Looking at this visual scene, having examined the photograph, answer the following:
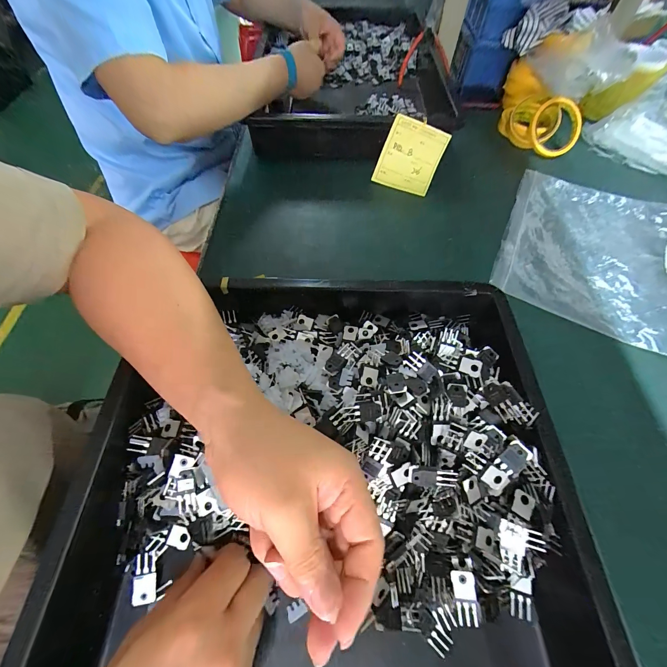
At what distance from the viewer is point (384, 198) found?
52.2 centimetres

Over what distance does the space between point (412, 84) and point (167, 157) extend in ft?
2.072

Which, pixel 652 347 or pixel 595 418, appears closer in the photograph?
pixel 595 418

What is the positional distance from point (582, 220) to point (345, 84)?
0.612 metres

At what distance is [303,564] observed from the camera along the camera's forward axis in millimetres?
157

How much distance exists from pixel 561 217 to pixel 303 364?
49.9cm

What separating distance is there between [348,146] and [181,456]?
0.536 m

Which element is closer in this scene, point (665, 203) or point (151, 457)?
point (151, 457)

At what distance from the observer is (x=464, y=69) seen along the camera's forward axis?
0.761 meters

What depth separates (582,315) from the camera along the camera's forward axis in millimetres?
399

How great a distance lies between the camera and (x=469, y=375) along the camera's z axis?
0.274 metres

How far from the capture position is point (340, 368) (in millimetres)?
280

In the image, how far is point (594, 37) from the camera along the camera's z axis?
0.515 metres

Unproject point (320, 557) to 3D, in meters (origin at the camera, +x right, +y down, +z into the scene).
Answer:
(-0.007, 0.118, 0.161)

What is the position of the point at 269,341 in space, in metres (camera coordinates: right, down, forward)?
(-0.069, 0.008, 0.327)

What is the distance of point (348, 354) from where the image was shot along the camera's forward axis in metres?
0.286

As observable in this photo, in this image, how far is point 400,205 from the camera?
1.721 ft

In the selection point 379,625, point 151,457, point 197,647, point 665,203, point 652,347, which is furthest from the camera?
point 665,203

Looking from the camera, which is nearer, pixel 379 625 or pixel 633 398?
pixel 379 625

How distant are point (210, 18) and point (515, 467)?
86.4 centimetres

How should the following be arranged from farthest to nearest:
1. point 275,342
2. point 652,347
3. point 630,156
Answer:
point 630,156, point 652,347, point 275,342

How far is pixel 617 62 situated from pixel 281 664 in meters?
0.955

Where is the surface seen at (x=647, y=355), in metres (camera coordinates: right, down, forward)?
(0.387, 0.027, 0.376)
